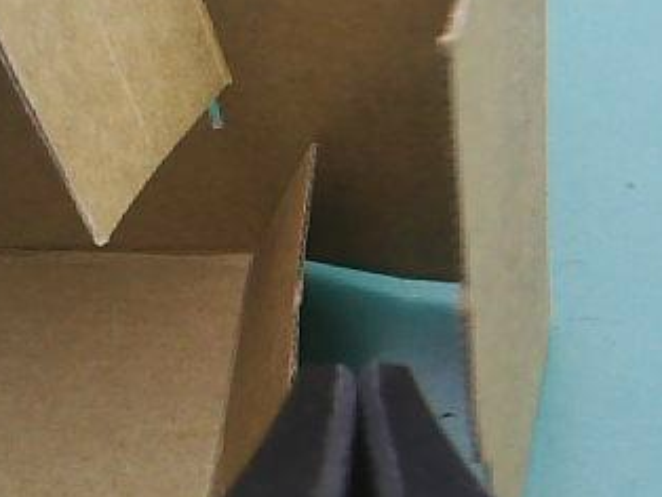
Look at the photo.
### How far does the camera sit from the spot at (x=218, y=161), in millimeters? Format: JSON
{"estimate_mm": 332}

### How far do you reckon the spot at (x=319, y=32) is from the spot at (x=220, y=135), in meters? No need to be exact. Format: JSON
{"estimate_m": 0.06}

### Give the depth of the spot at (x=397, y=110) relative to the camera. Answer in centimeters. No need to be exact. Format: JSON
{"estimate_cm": 30}

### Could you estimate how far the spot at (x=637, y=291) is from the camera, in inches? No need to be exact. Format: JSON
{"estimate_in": 14}

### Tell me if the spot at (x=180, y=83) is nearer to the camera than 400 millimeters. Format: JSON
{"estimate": true}

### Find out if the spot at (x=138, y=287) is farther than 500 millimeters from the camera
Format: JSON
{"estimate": false}

